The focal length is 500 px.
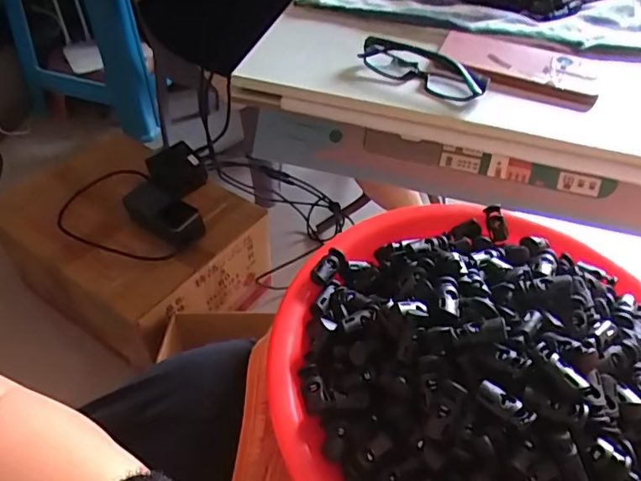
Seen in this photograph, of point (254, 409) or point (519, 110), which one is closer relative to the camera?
point (254, 409)

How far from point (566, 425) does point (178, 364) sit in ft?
0.725

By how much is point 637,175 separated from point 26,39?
1.208m

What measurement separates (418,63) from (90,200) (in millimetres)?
597

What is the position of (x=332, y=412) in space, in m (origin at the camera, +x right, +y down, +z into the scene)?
(0.006, 0.091, 0.266)

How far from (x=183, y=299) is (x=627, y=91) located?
2.050ft

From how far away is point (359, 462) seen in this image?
0.249 m

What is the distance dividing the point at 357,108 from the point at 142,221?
1.435 ft

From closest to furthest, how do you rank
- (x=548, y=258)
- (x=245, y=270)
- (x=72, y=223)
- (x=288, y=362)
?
(x=288, y=362), (x=548, y=258), (x=72, y=223), (x=245, y=270)

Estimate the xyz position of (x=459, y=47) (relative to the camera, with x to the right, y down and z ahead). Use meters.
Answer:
(0.155, -0.215, 0.563)

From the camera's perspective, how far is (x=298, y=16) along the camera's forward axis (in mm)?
625

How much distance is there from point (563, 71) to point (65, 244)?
2.306 feet

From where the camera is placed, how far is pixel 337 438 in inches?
10.41

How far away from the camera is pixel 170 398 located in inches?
11.67

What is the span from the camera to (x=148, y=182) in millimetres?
823

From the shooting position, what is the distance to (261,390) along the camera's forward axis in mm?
300

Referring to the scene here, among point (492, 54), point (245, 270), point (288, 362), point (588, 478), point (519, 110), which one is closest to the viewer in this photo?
point (588, 478)

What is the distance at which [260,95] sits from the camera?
0.524 metres

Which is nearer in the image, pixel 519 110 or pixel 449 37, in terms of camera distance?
pixel 519 110

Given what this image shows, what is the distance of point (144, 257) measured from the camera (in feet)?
2.450

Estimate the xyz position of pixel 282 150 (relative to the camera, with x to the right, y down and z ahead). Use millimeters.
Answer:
(-47, -111, 626)

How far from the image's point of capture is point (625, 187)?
57.0 cm
